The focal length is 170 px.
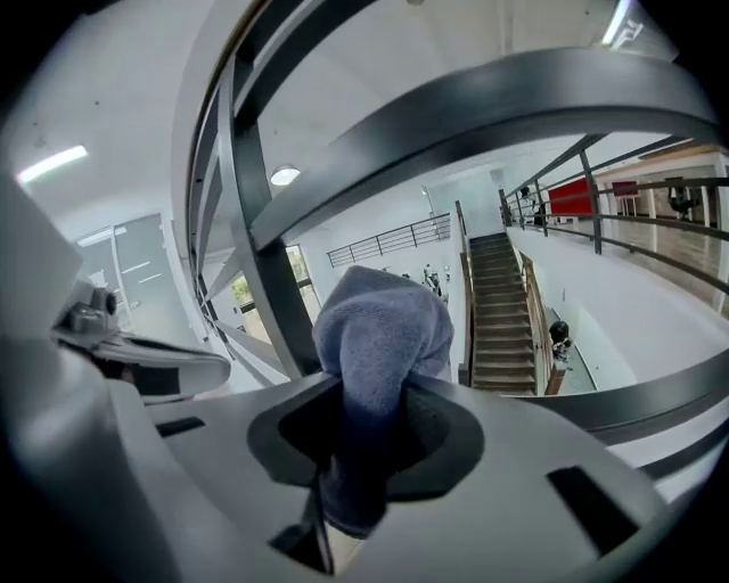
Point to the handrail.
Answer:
(491, 104)

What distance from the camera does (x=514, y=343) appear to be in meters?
2.68

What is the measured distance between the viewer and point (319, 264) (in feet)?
27.19

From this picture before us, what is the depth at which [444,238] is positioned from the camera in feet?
18.51

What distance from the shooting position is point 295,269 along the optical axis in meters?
7.57

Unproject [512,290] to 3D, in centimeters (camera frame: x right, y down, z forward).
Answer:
(334.1, 12.0, 327.1)

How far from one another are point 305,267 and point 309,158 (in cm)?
488.8

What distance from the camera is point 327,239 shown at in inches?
336.25

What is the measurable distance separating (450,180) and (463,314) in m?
5.69

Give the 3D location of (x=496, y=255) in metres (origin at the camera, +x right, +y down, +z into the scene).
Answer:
(3.516, -0.822, 4.007)

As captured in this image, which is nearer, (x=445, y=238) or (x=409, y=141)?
(x=409, y=141)

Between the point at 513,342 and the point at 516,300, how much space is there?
0.99 m

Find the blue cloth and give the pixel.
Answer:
(382,330)

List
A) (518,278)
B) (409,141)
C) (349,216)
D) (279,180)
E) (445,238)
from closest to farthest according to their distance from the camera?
(409,141) < (279,180) < (518,278) < (445,238) < (349,216)

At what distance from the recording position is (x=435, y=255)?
571.2cm

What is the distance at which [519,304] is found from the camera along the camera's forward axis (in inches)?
118.01

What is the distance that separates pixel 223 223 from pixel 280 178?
4210mm

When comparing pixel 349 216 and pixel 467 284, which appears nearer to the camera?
pixel 467 284

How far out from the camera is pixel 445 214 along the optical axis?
5.06 metres
